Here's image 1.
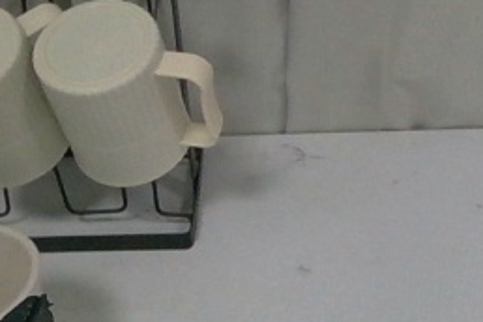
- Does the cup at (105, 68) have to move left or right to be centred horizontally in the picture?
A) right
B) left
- A)
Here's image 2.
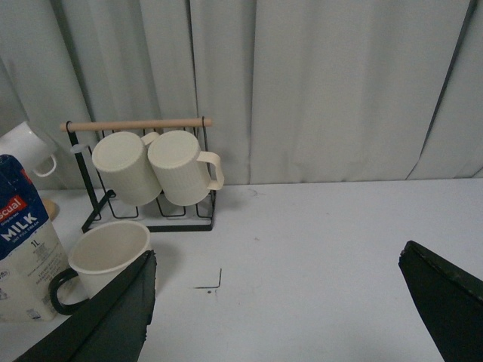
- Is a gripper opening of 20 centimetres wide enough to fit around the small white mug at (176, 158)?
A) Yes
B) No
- A)
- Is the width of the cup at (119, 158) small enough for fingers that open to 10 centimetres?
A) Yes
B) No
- A)
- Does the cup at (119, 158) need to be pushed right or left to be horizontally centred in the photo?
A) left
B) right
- B)
